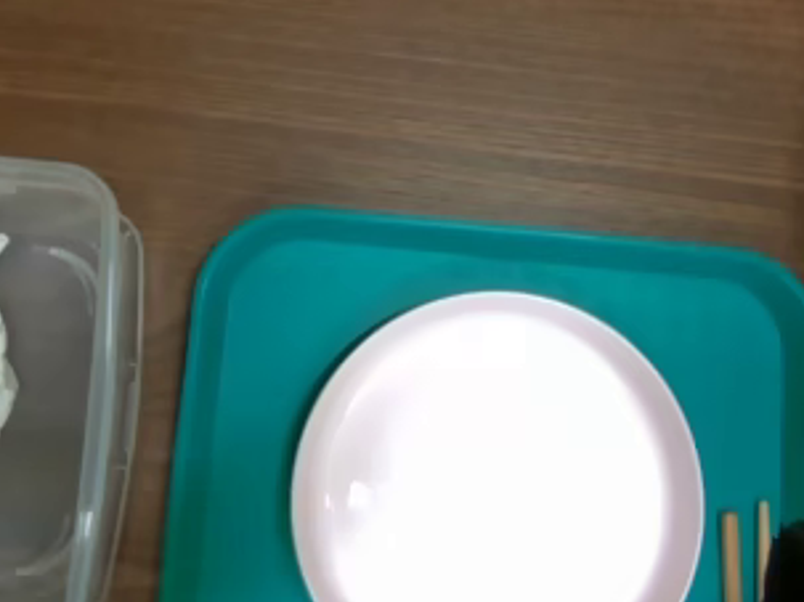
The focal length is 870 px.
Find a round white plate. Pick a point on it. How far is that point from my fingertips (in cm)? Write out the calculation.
Where the fingertips would meet: at (348, 553), depth ≈ 9.5 cm
Round white plate: at (500, 481), depth ≈ 40.1 cm
Ahead = object depth - fingertip depth = 40.1 - 9.5 = 30.6 cm
Right of the fingertips ≈ 6.7 cm
Down from the fingertips ≈ 7.5 cm
Distance = sqrt(ahead^2 + right^2 + down^2) = sqrt(30.6^2 + 6.7^2 + 7.5^2) = 32.2 cm
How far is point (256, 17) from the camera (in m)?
0.434
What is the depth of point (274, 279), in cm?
41.1
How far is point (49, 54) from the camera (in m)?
0.423
